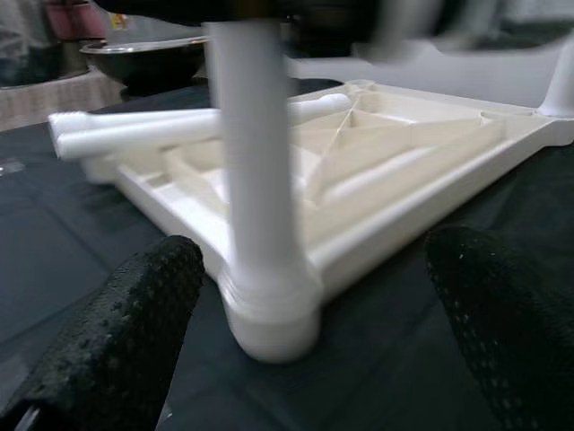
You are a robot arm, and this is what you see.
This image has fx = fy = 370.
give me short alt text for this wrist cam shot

Gripper by a partly assembled plastic table

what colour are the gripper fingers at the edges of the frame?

The gripper fingers are black.

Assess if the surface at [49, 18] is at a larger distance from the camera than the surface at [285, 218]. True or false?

True.

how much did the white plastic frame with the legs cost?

can't tell from a photo

